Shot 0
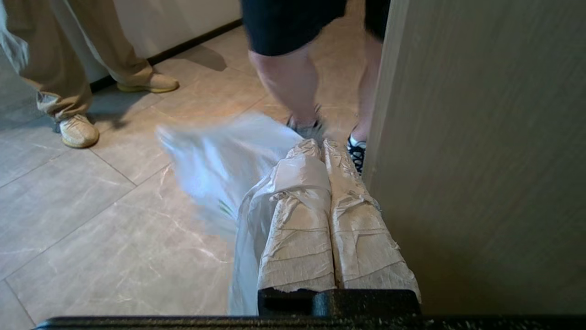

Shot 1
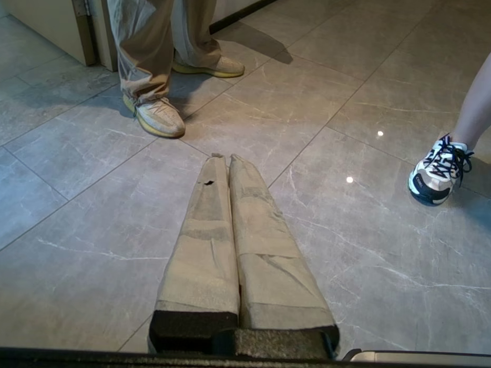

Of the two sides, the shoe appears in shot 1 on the right.
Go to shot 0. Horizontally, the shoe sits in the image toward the left.
